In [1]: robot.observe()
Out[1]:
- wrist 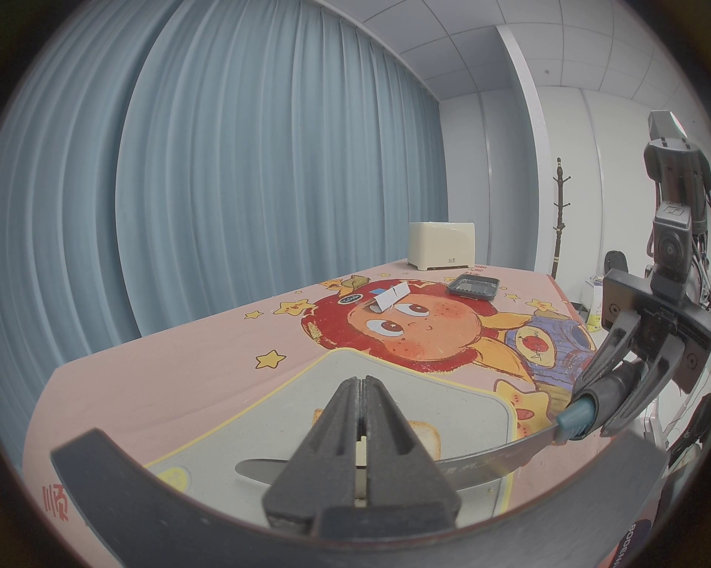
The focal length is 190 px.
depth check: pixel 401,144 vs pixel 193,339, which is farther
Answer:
Pixel 401,144 sits farther back.
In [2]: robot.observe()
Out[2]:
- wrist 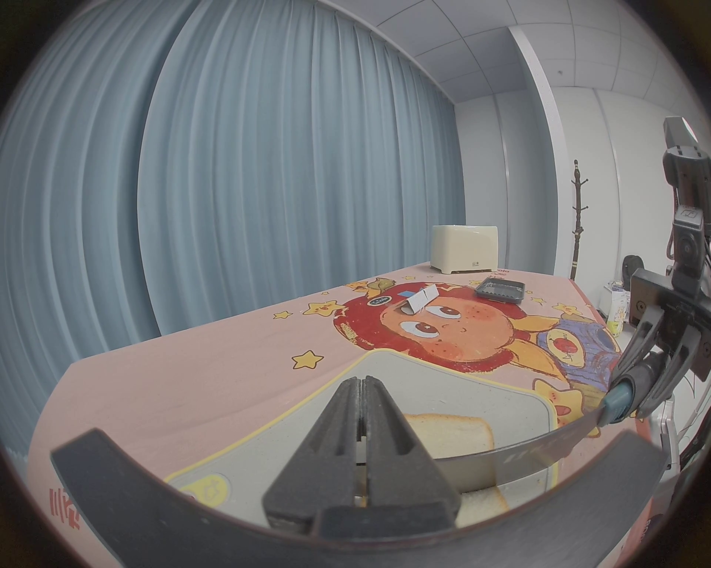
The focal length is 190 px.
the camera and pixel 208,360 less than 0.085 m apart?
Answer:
no
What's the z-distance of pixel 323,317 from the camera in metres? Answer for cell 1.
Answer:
Roughly 0.322 m from the viewpoint.
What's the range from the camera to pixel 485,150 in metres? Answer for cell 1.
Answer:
It's about 1.946 m away.
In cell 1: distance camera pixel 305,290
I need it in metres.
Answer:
The depth is 0.472 m.
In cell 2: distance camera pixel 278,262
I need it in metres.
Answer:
It's roughly 0.896 m from the lens.
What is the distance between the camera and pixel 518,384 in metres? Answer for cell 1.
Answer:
I'd say 0.139 m.
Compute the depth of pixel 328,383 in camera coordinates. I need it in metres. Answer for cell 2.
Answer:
It's about 0.172 m away.
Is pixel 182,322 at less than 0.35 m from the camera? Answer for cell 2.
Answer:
no
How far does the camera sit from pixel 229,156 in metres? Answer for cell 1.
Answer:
I'd estimate 0.661 m.
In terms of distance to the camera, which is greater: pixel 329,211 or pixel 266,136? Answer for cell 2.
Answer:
Pixel 329,211 is the more distant one.
